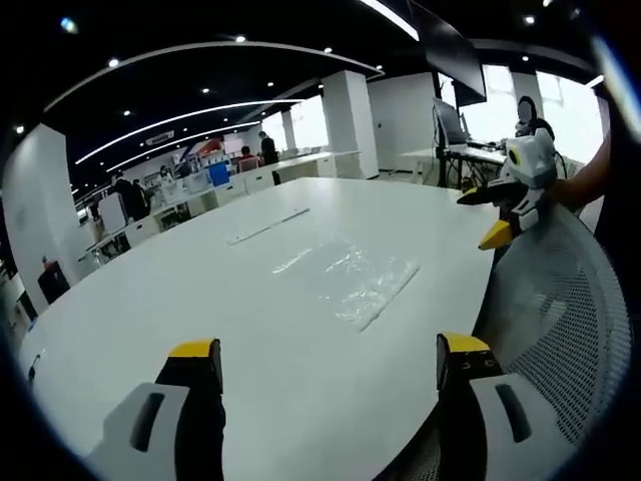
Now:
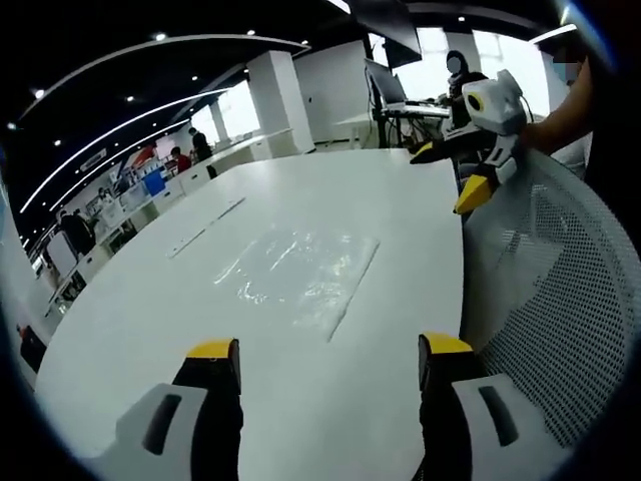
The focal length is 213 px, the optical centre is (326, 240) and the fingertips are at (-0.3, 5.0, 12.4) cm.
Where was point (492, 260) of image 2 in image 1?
[509, 298]
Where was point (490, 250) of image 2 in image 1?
[511, 291]
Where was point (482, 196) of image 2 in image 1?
[504, 238]
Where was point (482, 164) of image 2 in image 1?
[509, 212]
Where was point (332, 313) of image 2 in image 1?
[368, 315]
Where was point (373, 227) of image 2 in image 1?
[418, 256]
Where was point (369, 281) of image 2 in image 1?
[404, 295]
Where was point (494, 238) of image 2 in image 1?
[515, 281]
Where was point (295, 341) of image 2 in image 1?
[332, 330]
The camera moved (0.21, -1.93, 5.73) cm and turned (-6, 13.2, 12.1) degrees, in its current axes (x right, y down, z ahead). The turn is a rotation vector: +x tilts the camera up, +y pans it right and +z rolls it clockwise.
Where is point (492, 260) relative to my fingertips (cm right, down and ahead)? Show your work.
Match in image 1: (509, 298)
Lens distortion: too large to triangulate
Depth by eye ~ 20.4 cm
Right of the camera ~ 20.7 cm
Down from the camera ~ 2.4 cm
From the fingertips = (right, down, depth) - fingertips = (20.7, 2.4, 20.4) - (-0.3, 5.0, 12.4) = (21.0, -2.6, 8.0) cm
Between the fingers? no
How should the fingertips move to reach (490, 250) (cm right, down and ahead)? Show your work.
Match in image 1: (511, 291)
Lens distortion: too large to triangulate
Depth by eye ~ 21.4 cm
Right of the camera ~ 21.2 cm
Down from the camera ~ 1.2 cm
From the fingertips = (right, down, depth) - fingertips = (21.2, 1.2, 21.4) - (-0.3, 5.0, 12.4) = (21.5, -3.8, 9.0) cm
Between the fingers? no
